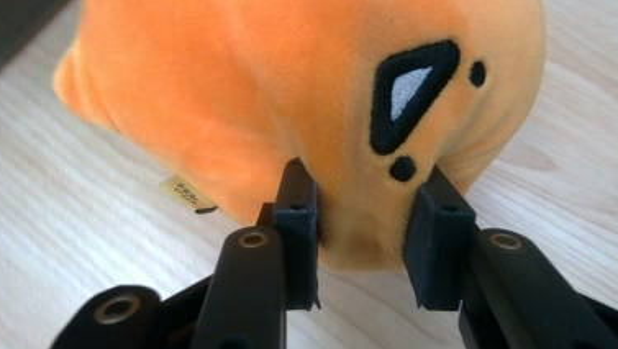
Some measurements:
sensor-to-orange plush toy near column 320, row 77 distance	7.5cm.
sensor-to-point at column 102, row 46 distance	9.2cm.
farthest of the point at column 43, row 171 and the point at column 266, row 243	The point at column 43, row 171.
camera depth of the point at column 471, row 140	9.2cm.
